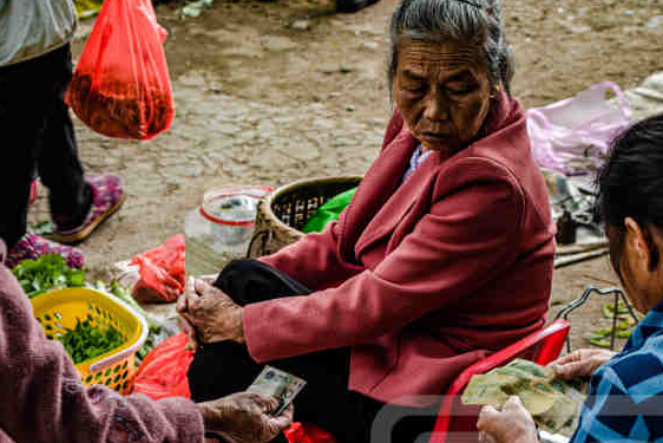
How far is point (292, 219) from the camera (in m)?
3.47
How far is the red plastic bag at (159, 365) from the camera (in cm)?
292.6
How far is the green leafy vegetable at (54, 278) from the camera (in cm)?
350.2
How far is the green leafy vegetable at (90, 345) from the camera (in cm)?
312.9
